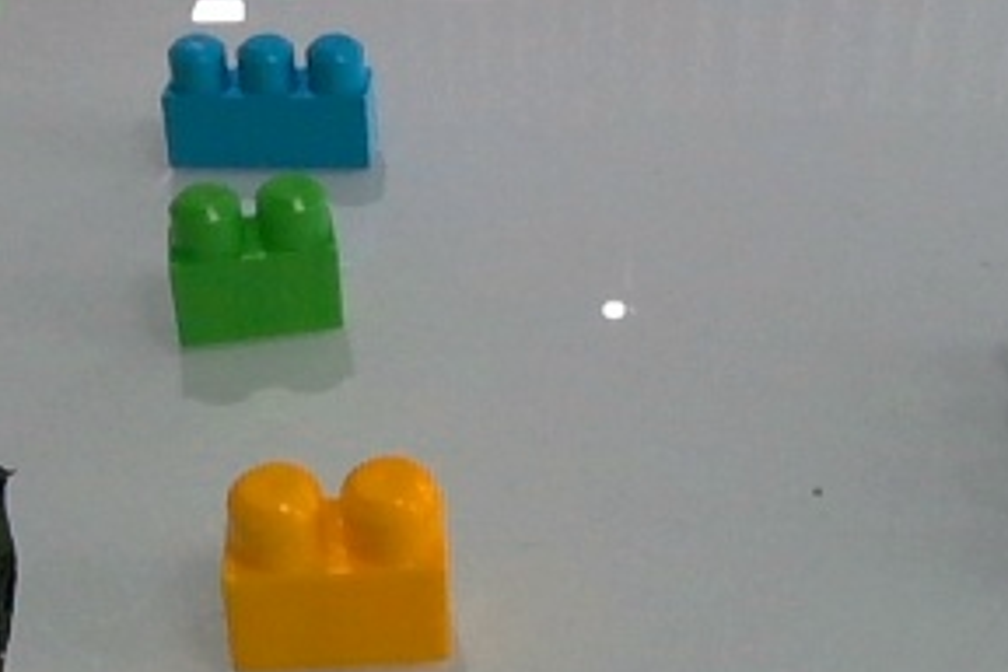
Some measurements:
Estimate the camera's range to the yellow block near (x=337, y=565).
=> 15.2 in
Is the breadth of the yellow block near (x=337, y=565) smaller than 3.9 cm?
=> no
